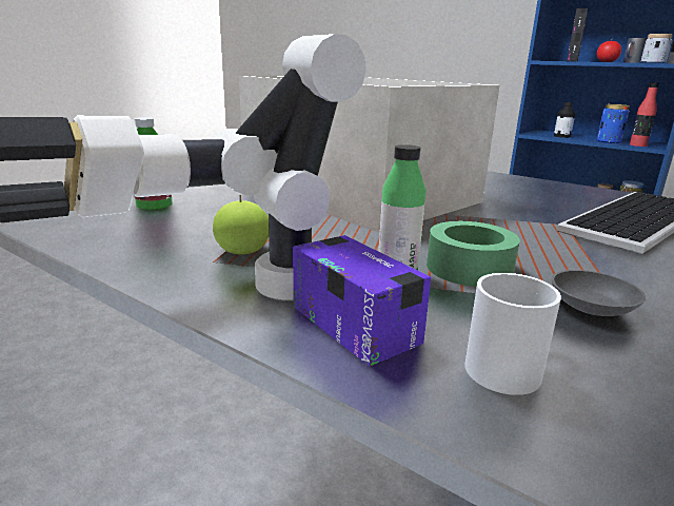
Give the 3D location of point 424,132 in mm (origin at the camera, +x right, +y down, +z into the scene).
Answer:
(140, -192, 757)

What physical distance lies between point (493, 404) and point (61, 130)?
413 mm

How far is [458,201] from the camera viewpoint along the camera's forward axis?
2.905 feet

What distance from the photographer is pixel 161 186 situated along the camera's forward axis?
46.1 centimetres

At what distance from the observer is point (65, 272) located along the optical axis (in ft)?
2.017

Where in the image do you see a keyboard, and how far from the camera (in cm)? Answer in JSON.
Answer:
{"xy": [626, 222], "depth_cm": 78.7}

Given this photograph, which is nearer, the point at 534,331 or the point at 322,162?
the point at 534,331

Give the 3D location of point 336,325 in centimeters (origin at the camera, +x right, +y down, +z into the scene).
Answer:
(-0.1, 6.9, 45.4)

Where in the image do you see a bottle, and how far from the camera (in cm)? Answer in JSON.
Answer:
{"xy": [402, 208], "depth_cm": 55.0}

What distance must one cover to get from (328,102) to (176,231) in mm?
369

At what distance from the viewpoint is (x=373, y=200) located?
75.2 cm

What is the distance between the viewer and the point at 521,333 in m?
0.371

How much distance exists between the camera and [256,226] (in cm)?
62.3

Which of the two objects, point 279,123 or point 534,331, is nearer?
point 534,331

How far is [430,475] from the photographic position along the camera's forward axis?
1.121 feet

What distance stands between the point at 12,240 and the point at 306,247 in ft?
1.602

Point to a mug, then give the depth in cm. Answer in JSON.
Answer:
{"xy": [511, 332], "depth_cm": 37.3}

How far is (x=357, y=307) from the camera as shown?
1.375 feet

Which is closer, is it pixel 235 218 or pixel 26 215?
pixel 26 215

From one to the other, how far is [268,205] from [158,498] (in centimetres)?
121.9

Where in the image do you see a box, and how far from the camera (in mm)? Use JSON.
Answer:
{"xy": [360, 297], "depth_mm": 412}
